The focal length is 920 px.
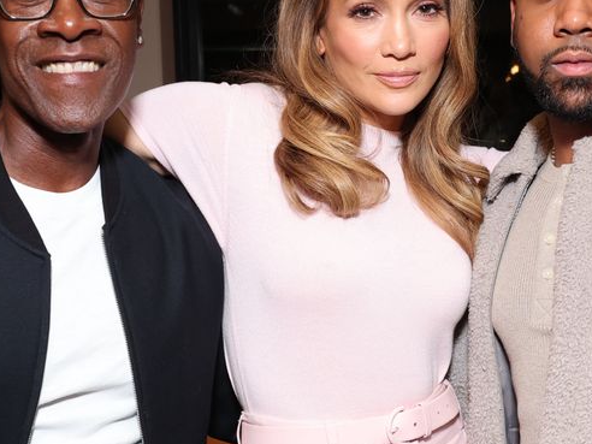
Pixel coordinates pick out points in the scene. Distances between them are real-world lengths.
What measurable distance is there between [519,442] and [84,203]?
756 mm

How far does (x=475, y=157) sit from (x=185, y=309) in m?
0.69

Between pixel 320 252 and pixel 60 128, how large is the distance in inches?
16.8

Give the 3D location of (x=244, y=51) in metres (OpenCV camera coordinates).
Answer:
(-0.25, -0.85, 4.62)

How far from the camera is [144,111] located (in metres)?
1.50

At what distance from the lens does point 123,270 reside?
120 centimetres

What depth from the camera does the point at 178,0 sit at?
452cm

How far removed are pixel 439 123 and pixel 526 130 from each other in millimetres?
160

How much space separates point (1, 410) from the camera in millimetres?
1098

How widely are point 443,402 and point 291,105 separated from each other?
21.6 inches

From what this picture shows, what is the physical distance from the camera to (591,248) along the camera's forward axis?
1.18m

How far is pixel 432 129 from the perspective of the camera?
1623mm

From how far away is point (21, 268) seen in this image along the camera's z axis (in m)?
1.14

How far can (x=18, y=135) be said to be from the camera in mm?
1219

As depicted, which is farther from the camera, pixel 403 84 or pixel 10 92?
pixel 403 84

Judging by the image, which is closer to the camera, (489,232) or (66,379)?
(66,379)

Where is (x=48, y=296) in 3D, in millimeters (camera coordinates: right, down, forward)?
(-302, 92, 1140)

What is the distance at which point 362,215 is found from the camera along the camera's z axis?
1446mm

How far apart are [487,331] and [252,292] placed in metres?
0.36

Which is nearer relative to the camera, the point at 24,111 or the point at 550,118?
the point at 24,111

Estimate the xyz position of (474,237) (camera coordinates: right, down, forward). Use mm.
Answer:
(300, 27, 1532)
